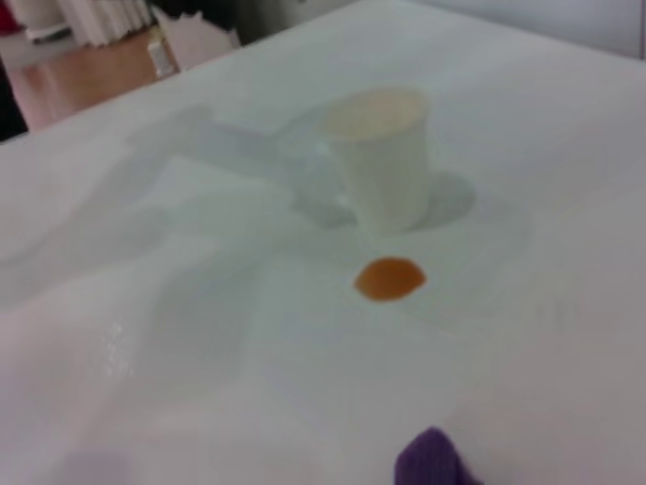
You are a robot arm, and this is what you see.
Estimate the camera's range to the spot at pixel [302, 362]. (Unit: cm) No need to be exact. 35 cm
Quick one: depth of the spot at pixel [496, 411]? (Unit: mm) 293 mm
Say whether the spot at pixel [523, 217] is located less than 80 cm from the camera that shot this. Yes
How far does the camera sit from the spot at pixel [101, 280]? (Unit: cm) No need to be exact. 46 cm
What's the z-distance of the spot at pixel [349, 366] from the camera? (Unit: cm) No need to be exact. 34 cm
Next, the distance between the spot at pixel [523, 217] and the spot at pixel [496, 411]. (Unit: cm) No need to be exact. 15 cm
